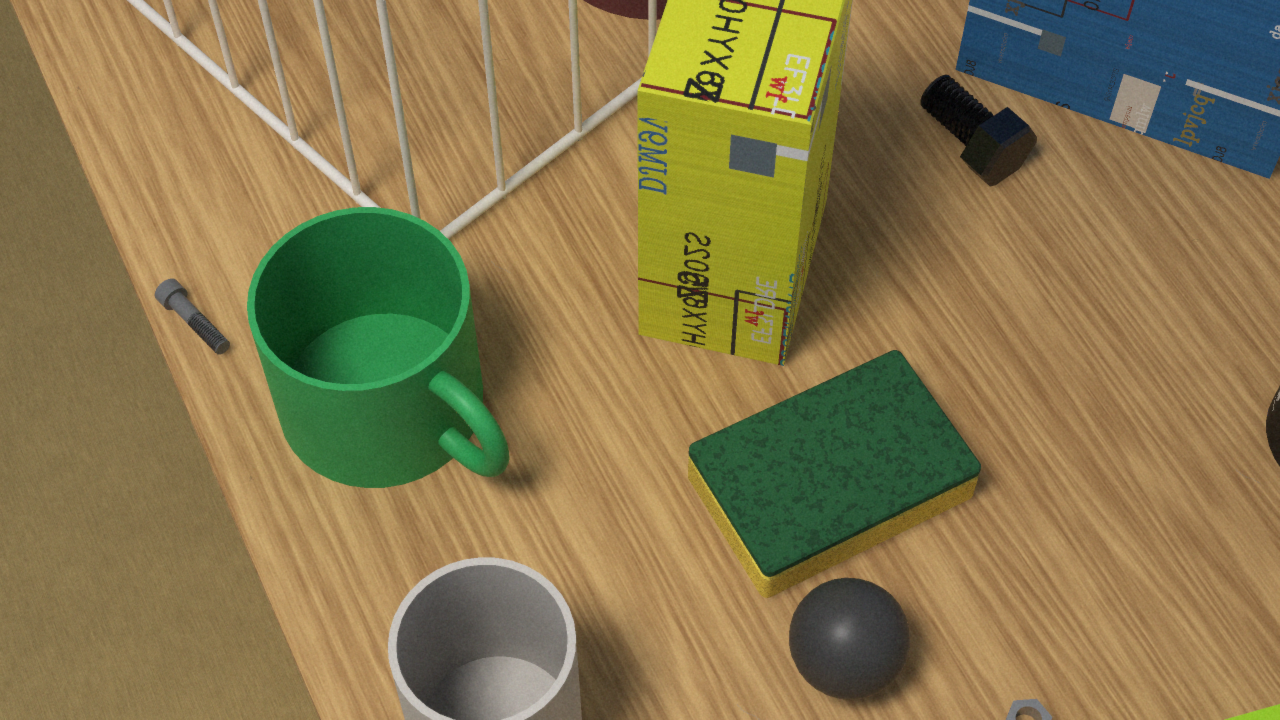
Less than 0.4 meters from the camera: is that where the bolt at (980, 130) is? Reply YES or NO.
=> NO
Estimate the real-world distance between the bolt at (980, 130) and the surface at (325, 378).
=> approximately 0.315 meters
How far away does the sponge at (832, 472) sit from the point where this was shot?
=> approximately 0.797 meters
Report the depth value at the ball at (849, 638).
=> approximately 0.737 meters
